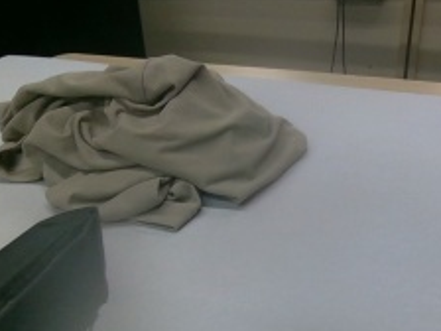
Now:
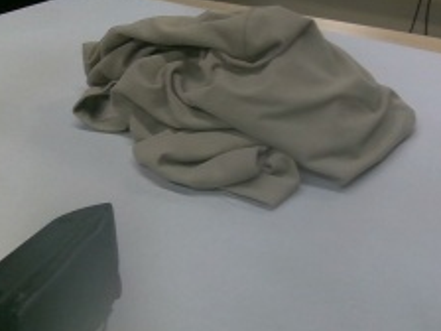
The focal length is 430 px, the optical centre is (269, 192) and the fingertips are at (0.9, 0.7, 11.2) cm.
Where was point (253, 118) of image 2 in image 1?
[154, 153]
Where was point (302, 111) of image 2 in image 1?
[198, 142]
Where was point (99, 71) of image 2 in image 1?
[12, 128]
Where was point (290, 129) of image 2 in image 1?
[188, 159]
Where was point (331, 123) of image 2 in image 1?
[225, 150]
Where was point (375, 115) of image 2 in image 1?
[266, 140]
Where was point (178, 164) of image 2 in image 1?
[88, 202]
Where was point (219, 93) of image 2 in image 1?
[122, 135]
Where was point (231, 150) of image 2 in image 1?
[136, 184]
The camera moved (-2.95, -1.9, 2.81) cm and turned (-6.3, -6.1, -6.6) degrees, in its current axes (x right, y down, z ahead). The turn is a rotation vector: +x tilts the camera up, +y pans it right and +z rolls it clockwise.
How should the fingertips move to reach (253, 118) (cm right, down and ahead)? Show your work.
Same point in image 1: (154, 153)
Lens distortion: small
Corrected for the turn = (154, 153) rotated by (6.3, 6.1, 6.6) degrees = (208, 96)
Shift in x = 208 − 253 = -45 px
Pixels from centre = 208 − 269 = -61 px
Depth = (focal length × move right − pixels from centre × move ahead) / shift = (430 × (-2.95) − (-61) × 2.81) / (-45) = (-1268.5 − (-171.41)) / (-45) = -1097.09 / (-45) = 24.4 cm
Right of the camera = (x − centre x) × depth / focal length = (253 − 269) × 24.4 / 430 = -0.9 cm
Down from the camera = (y − centre y) × depth / focal length = (118 − 192) × 24.4 / 430 = -4.2 cm
Offset = (right, down, depth) − fingertips = (-0.9, -4.2, 24.4) − (0.9, 0.7, 11.2) = (-1.8, -4.9, 13.2) cm
Would the fingertips close on that exact spot? no
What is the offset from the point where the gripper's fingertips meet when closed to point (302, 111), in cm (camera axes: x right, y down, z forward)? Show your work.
Same point in image 1: (198, 142)
Lens distortion: small
Corrected for the turn = (198, 142) rotated by (6.3, 6.1, 6.6) degrees = (252, 89)
Shift in x = 252 − 302 = -50 px
Pixels from centre = 252 − 269 = -17 px
Depth = (focal length × move right − pixels from centre × move ahead) / shift = (430 × (-2.95) − (-17) × 2.81) / (-50) = (-1268.5 − (-47.77)) / (-50) = -1220.73 / (-50) = 24.4 cm
Right of the camera = (x − centre x) × depth / focal length = (302 − 269) × 24.4 / 430 = 1.9 cm
Down from the camera = (y − centre y) × depth / focal length = (111 − 192) × 24.4 / 430 = -4.6 cm
Offset = (right, down, depth) − fingertips = (1.9, -4.6, 24.4) − (0.9, 0.7, 11.2) = (1.0, -5.3, 13.2) cm
Would the fingertips close on that exact spot? no
